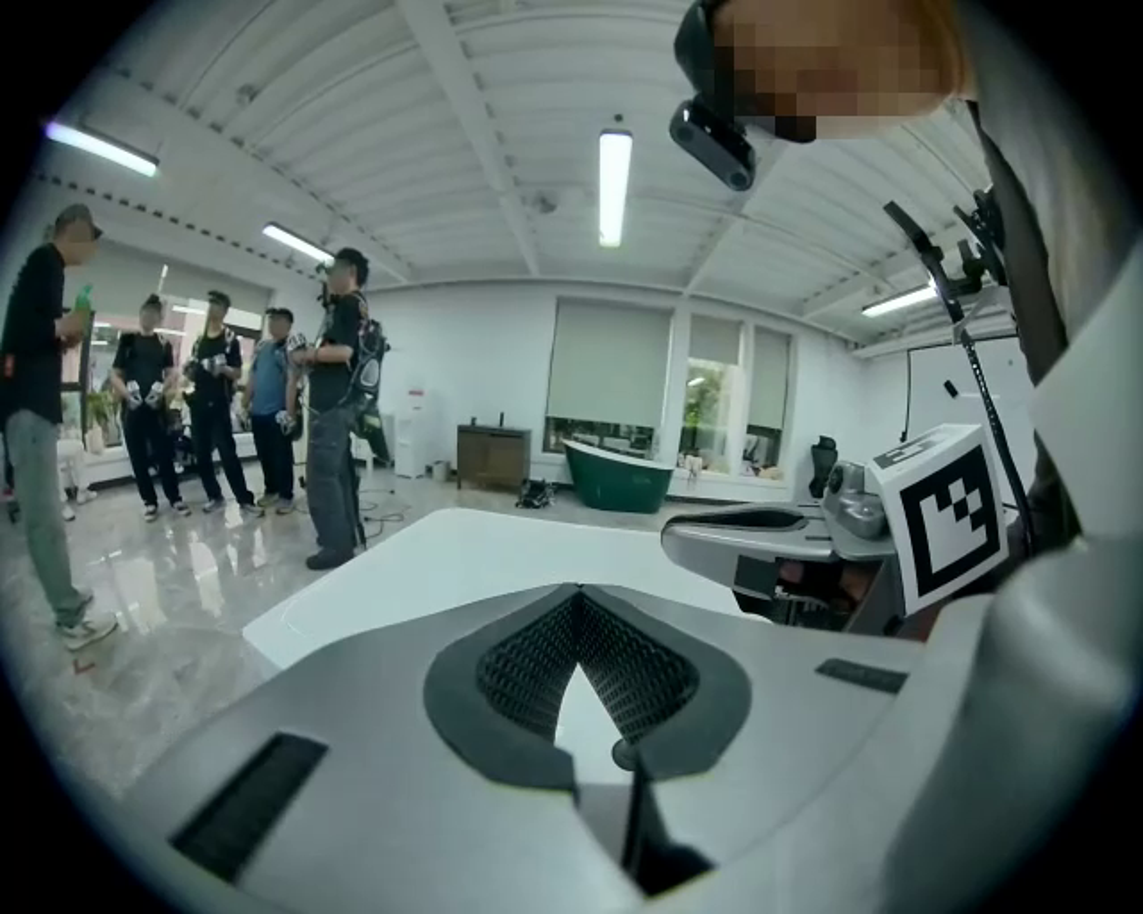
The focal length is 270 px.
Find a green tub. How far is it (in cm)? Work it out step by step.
Position in the image: (617, 479)
Edges: (570, 470), (665, 495)
Apparent size = √((665 − 570)² + (495 − 470)²) = 98 px
Physical size ≈ 105.4 cm
Distance = focal length × physical size / apparent size = 270 × 105.4 / 98 = 290.4 cm
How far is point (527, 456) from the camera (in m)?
3.125
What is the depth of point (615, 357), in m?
3.387
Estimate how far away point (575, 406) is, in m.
3.483
